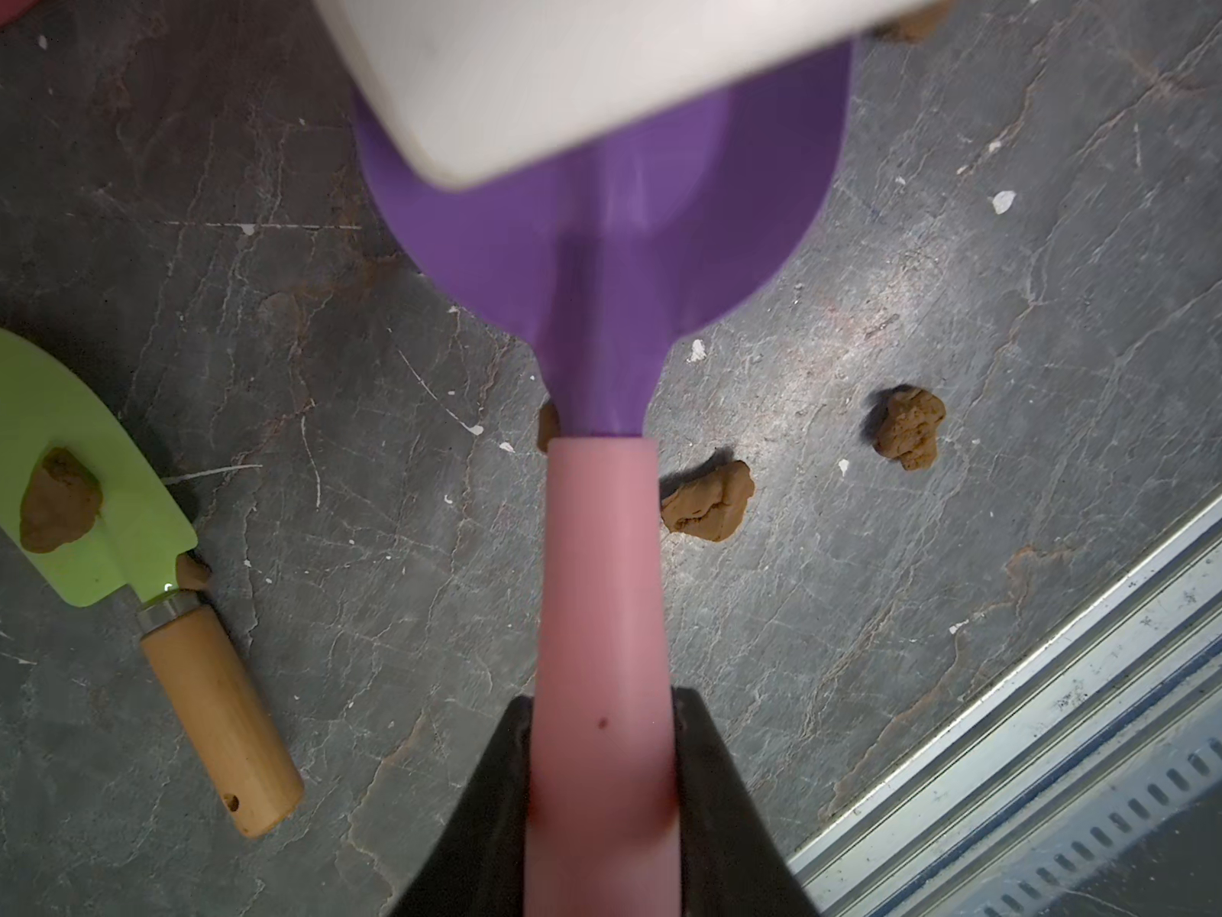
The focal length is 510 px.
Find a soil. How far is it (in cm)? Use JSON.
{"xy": [709, 501], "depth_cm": 18.6}
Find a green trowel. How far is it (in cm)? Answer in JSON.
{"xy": [32, 404], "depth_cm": 17.3}
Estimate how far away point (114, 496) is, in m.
0.183
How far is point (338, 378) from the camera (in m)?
0.179
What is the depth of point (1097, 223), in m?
0.176
